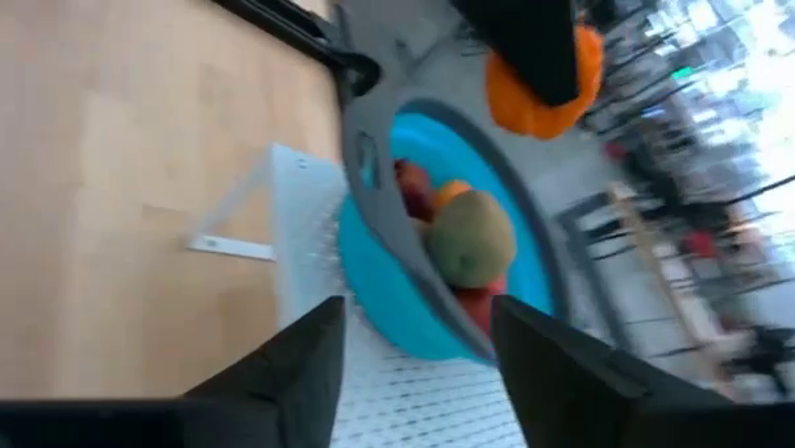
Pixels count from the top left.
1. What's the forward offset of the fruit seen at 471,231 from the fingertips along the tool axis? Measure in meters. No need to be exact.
0.12
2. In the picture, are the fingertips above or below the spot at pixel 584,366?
above
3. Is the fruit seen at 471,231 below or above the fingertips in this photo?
above
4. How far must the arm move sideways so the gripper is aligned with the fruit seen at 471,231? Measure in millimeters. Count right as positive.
40
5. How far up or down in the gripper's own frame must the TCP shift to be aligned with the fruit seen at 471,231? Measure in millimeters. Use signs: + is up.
-20
